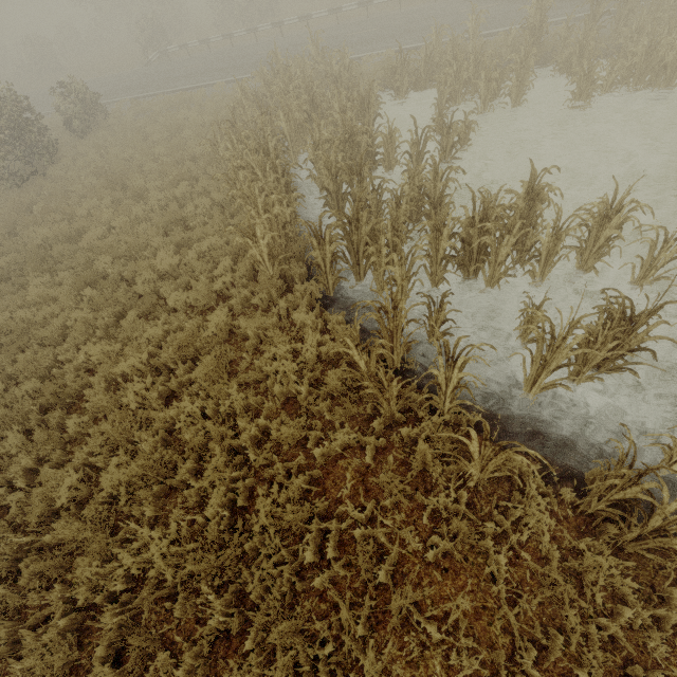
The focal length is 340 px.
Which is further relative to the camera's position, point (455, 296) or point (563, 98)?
point (563, 98)

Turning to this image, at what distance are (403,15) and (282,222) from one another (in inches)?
765

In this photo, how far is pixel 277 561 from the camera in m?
4.20

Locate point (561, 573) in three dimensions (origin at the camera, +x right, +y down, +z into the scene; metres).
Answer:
(2.38, 2.52, 3.62)

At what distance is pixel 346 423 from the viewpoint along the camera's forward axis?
5008 mm

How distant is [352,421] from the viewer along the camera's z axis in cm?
533

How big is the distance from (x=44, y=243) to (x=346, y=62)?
1321 cm

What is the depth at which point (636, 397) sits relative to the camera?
16.1 feet

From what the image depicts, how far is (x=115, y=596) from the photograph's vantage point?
4512mm

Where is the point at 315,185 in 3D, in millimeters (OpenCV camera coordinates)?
(-702, -4717, 10445)

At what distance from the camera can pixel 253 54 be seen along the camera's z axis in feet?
67.8

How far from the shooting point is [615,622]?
3.31 meters

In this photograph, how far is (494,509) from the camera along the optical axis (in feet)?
13.9

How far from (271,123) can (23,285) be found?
358 inches

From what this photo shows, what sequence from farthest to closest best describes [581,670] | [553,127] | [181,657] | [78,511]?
[553,127] → [78,511] → [181,657] → [581,670]

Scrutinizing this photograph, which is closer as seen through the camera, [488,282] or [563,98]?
[488,282]

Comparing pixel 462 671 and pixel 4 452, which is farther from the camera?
pixel 4 452

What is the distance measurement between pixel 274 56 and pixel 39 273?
1257 cm

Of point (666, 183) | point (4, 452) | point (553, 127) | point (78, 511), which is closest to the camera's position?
point (78, 511)

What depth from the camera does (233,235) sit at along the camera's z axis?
8672 millimetres

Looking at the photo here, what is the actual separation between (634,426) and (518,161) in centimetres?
820

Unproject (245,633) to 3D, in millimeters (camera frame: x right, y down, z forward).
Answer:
(-1094, 3481, 4000)
